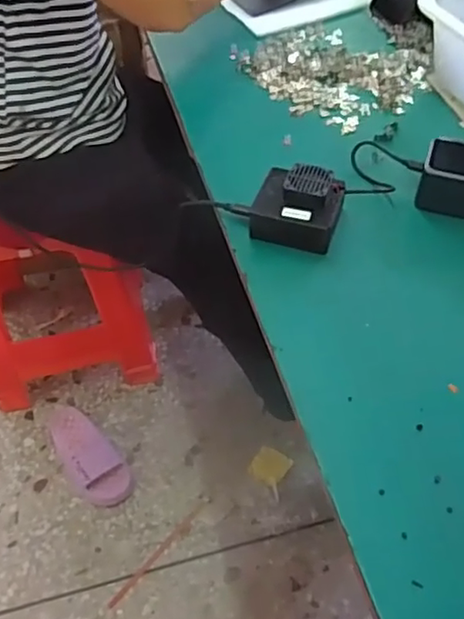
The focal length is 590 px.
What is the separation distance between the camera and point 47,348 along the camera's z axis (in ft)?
3.964

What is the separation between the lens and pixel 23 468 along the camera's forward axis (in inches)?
48.62

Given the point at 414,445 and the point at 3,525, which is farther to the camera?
the point at 3,525

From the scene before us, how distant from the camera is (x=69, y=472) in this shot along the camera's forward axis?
1177 millimetres

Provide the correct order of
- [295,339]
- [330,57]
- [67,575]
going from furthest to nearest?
[67,575]
[330,57]
[295,339]

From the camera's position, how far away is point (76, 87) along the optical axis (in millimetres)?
830

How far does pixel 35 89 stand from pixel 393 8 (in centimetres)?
49.2

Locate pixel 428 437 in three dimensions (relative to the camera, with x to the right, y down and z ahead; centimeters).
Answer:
(14.4, 9.4, 43.6)

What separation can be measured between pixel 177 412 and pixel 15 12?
0.849 metres

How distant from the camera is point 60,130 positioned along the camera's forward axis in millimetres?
839

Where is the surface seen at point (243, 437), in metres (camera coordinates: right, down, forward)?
(0.024, 0.274, 1.260)

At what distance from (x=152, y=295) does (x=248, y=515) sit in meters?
0.643

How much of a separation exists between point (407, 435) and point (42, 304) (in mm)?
1262

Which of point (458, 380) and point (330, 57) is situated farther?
point (330, 57)

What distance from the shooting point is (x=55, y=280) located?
1.635m

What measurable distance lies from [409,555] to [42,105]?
716 mm

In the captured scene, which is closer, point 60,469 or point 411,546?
point 411,546

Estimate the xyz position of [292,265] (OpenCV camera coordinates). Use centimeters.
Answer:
(5.6, -4.0, 54.7)

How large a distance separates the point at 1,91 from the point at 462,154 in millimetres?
572

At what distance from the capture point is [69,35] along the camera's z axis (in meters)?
0.788

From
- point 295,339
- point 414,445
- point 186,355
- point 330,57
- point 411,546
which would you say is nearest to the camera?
point 411,546

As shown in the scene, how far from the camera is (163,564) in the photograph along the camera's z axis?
1.100 metres

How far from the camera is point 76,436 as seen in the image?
1.238m
